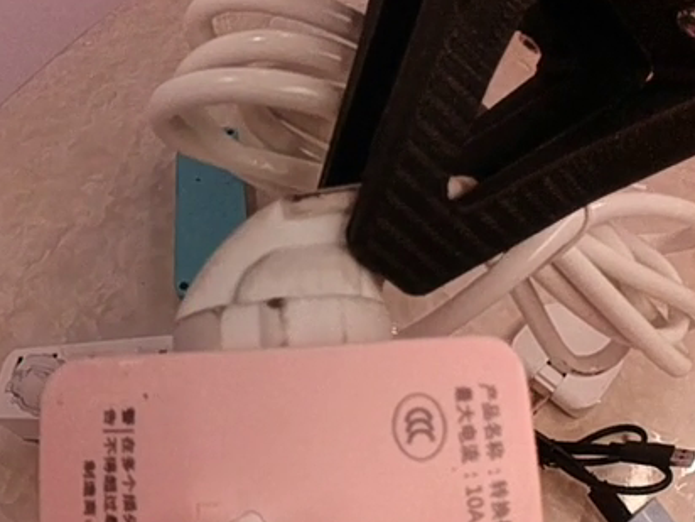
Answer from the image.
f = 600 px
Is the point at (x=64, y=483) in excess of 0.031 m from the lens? yes
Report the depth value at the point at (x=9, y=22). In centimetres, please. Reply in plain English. Measured from the camera, the point at (x=9, y=22) is 53.0 cm away.
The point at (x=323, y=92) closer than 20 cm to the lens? yes
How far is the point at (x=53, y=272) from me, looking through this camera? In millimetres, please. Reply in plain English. From the lens, the point at (x=53, y=272) is about 410 mm away.
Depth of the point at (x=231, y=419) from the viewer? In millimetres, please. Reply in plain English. The range from the camera to the point at (x=231, y=419) is 66 mm.
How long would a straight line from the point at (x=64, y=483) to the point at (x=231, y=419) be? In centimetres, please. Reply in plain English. Measured in 3D, the distance from the point at (x=64, y=483) to the point at (x=231, y=419) is 2.2 cm.
